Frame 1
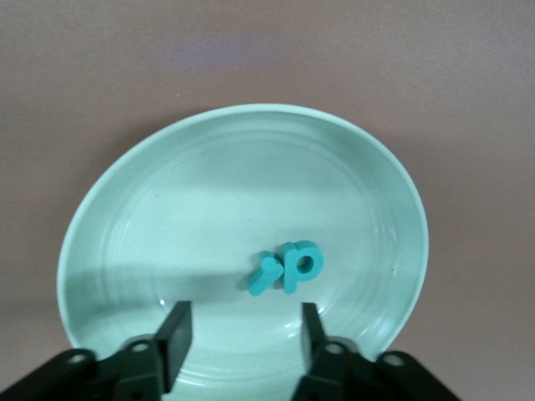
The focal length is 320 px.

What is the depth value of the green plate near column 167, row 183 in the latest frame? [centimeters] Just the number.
16.5
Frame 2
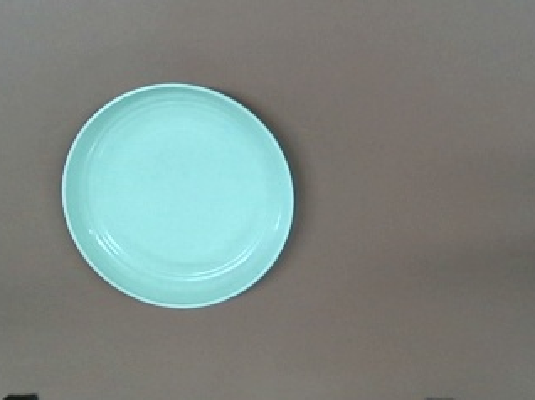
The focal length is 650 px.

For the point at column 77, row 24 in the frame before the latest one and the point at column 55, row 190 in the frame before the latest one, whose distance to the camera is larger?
point at column 55, row 190 in the frame before the latest one
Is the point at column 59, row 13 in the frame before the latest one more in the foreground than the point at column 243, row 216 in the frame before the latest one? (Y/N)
Y
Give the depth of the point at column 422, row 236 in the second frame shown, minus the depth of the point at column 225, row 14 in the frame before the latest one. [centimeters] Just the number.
43.2
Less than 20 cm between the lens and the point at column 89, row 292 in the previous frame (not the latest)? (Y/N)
Y
